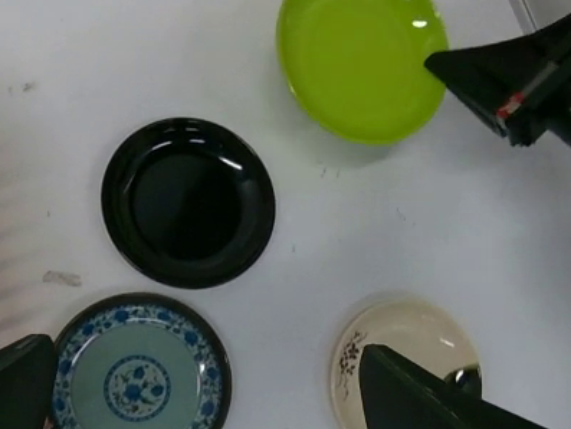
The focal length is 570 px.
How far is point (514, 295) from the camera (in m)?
0.566
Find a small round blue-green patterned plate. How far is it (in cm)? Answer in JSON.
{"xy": [143, 382], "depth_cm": 46.6}
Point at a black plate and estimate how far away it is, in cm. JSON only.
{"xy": [187, 189], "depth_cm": 49.4}
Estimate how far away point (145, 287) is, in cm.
48.1
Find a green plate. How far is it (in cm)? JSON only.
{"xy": [360, 26], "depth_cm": 51.9}
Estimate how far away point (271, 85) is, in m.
0.535
